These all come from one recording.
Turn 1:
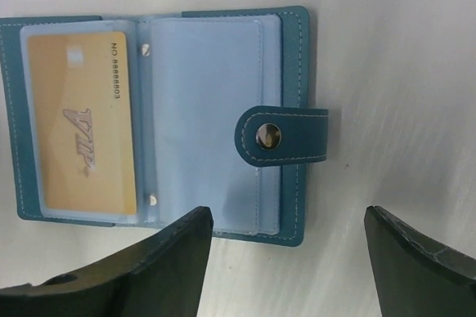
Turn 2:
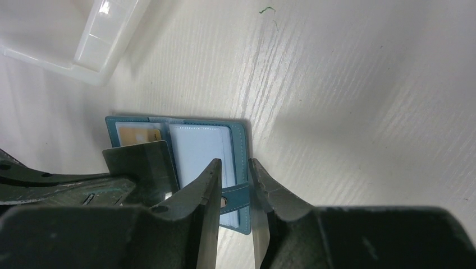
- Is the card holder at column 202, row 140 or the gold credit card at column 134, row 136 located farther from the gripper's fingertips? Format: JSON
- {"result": "gold credit card"}
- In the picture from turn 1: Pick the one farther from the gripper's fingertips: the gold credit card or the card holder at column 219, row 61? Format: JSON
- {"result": "gold credit card"}
